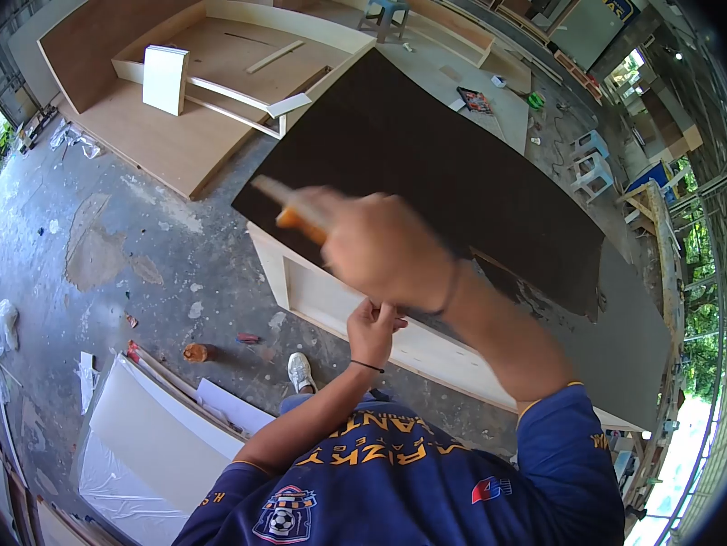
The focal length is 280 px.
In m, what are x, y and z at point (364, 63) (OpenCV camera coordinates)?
(0.009, -0.442, 0.473)

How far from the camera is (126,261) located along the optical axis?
1.167m

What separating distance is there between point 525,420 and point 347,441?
21.9 cm

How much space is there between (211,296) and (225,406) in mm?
562

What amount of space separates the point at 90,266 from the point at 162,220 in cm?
61.1

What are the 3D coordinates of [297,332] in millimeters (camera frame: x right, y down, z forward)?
(-326, 299, 1352)

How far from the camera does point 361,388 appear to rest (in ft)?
1.222

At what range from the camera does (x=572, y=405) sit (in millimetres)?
192

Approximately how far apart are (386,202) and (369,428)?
0.939ft

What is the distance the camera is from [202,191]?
1.366 metres

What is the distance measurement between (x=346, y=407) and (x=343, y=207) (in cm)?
28.6

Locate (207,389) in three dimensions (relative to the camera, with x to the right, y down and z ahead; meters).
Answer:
(-0.751, 0.574, 1.133)

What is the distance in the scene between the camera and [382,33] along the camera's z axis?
6.641 feet

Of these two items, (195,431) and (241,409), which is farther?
(241,409)

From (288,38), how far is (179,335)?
2404 mm

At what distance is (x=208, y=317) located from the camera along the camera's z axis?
1251 millimetres

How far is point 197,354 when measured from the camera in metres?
0.963

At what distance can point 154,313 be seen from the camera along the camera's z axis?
1.173m

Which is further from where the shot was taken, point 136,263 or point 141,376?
point 136,263

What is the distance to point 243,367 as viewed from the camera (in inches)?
48.42
